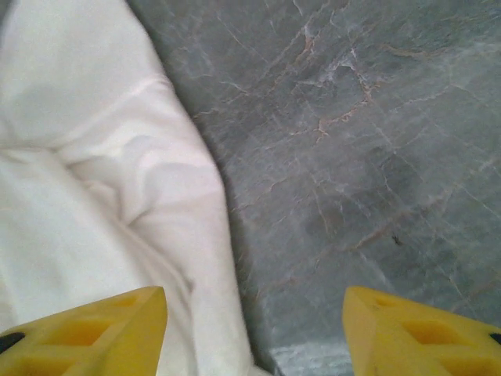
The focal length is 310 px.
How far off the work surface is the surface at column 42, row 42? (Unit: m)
around 0.017 metres

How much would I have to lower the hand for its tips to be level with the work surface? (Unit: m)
around 0.100 metres

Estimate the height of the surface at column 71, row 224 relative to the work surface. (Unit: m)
around 0.037 metres

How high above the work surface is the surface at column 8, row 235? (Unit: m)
around 0.048 metres

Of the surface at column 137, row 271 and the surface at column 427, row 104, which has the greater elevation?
the surface at column 137, row 271

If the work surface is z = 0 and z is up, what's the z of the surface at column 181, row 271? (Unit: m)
around 0.017 metres

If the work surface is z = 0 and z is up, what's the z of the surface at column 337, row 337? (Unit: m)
around 0.000 metres

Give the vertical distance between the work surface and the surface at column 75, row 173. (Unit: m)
around 0.019 metres

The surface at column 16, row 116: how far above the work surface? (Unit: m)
around 0.028 metres

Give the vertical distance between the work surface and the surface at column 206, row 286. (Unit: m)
around 0.016 metres

